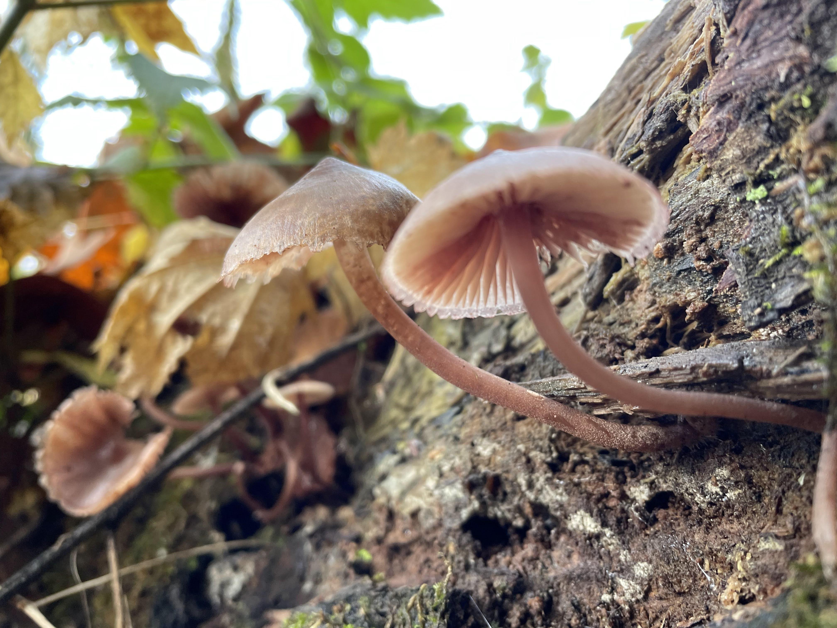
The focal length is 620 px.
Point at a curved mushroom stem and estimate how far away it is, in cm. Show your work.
Pixel: (490, 381)
Endpoints: (334, 245), (678, 446)
Apparent size = sqrt((678 - 334)**2 + (446 - 245)**2) = 398 px
Physical size ~ 3.7 cm
Depth = focal length * physical size / apparent size = 620 * 3.7 / 398 = 5.8 cm
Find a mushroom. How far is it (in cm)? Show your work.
Pixel: (376, 221)
Endpoints: (272, 201), (657, 449)
Apparent size = sqrt((657 - 272)**2 + (449 - 201)**2) = 458 px
Physical size ~ 4.2 cm
Depth = focal length * physical size / apparent size = 620 * 4.2 / 458 = 5.7 cm
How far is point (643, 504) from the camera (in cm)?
5.7
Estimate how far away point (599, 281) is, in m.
0.067
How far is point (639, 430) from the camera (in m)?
0.055
